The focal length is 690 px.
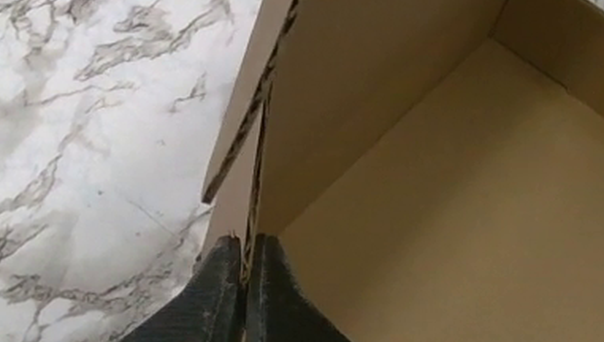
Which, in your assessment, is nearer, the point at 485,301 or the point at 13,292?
the point at 13,292

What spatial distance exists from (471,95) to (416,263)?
11.4 cm

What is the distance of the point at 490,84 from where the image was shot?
41.3 cm

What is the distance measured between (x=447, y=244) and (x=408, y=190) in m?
0.036

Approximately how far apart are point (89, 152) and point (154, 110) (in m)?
0.044

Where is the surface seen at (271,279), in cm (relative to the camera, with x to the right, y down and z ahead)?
(-0.5, 1.8, 11.4)

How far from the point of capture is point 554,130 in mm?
404

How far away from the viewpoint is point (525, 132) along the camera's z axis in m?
0.402

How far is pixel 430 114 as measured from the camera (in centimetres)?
39.8

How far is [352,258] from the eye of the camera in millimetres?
352

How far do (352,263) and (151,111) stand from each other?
0.142 meters

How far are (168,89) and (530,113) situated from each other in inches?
8.37

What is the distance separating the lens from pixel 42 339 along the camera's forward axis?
0.321 meters

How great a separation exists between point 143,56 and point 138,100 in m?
0.032

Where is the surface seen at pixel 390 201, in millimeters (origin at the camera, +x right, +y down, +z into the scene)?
(47, 16, 369)

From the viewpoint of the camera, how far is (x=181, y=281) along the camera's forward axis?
13.49 inches

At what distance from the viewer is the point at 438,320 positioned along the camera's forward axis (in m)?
0.343

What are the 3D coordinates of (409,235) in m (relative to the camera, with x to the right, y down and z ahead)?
(0.056, 0.033, 0.362)

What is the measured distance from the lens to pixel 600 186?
1.283 ft
